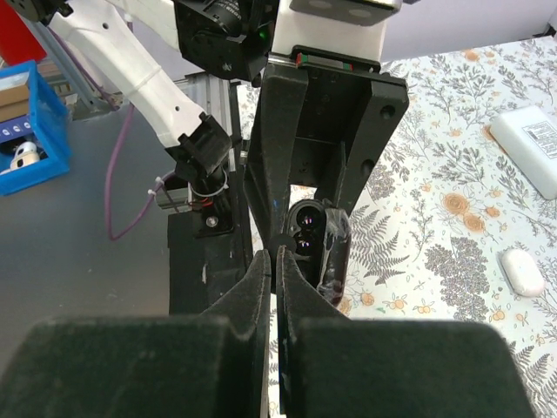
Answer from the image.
* **the point at (468, 88) z-depth:** 26.8in
* **farther from viewpoint the point at (505, 129) vs the point at (67, 67):** The point at (67, 67)
* **lens-to-point at (370, 394) distance:** 1.2in
